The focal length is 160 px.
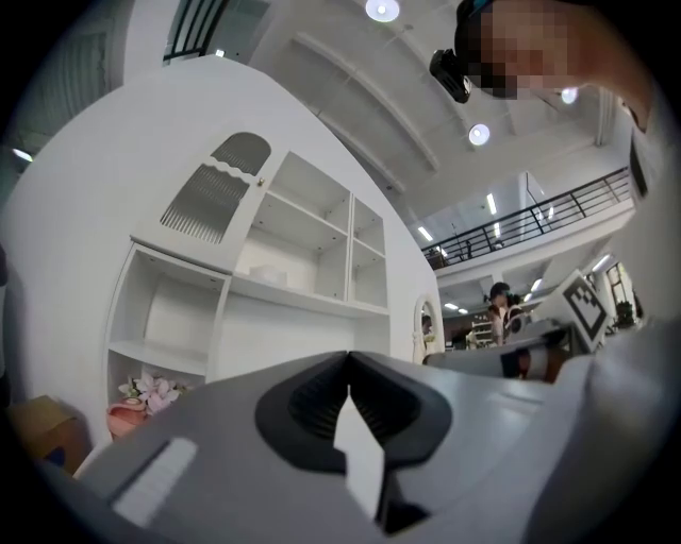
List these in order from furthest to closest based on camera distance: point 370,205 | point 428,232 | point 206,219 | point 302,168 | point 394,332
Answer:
point 428,232 > point 370,205 > point 394,332 > point 302,168 > point 206,219

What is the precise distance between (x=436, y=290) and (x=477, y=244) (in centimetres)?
274.7

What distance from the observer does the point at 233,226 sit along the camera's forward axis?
1.284ft

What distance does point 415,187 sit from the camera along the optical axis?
4.769 m

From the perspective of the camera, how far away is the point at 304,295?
513 mm

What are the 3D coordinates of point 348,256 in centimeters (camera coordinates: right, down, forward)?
(2.0, -6.3, 69.3)

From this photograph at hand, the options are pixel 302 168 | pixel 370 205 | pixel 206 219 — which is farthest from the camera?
pixel 370 205

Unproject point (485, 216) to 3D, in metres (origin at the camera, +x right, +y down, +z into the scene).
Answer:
(4.938, -1.919, 4.358)

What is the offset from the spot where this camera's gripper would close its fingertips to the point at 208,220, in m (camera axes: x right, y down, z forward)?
(-0.380, -0.193, 0.242)

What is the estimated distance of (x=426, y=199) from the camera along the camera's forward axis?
460.7cm

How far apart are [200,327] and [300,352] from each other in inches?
16.52

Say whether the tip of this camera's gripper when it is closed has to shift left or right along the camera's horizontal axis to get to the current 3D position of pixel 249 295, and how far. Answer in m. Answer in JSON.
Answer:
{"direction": "left", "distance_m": 0.387}

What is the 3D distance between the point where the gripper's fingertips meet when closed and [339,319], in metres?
0.781

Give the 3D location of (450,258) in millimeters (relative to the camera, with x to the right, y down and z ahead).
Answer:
(2932, -341, 3939)

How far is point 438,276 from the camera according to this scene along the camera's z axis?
11.899 feet

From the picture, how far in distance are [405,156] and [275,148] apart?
15.974 ft

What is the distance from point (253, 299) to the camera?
0.601m

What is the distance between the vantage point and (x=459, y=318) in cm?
630.7

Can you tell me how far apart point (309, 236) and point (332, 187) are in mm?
328

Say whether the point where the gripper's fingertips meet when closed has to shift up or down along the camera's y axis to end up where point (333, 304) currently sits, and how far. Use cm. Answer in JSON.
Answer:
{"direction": "down", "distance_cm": 7.3}

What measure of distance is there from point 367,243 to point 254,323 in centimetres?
79.5

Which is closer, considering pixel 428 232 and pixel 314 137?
pixel 314 137

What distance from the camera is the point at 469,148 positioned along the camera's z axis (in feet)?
10.289

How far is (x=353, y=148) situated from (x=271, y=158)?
448.6 centimetres

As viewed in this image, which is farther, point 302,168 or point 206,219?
point 302,168

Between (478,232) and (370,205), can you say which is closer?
(370,205)

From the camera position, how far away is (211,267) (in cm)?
33.8
